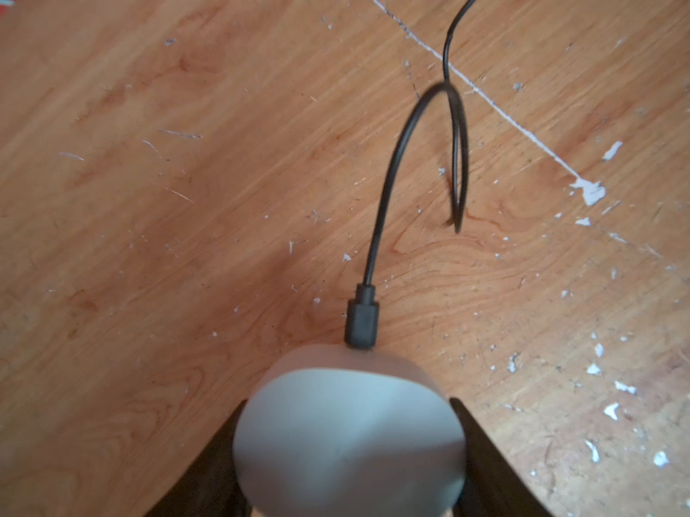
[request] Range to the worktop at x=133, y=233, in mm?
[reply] I'd estimate 189 millimeters.
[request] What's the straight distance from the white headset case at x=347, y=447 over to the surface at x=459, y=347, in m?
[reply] Best guess: 0.089 meters.
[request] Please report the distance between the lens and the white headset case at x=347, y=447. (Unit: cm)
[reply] About 7.0 centimeters.
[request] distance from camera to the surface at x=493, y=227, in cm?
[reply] Somewhere near 14.1 centimeters.
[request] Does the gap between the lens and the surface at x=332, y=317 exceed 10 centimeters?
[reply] Yes
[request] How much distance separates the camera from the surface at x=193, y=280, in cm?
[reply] The depth is 17.6 centimeters.
